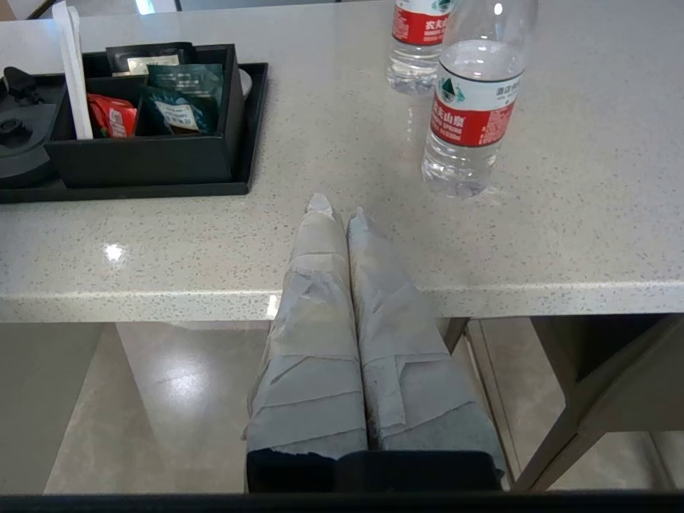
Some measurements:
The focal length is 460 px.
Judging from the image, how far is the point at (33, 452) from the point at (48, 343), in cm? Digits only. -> 26.5
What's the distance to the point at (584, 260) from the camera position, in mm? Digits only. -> 380
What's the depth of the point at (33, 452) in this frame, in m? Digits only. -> 1.050
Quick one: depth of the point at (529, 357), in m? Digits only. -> 1.261
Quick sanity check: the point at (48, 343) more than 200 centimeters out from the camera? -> No
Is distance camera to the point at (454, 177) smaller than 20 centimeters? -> No
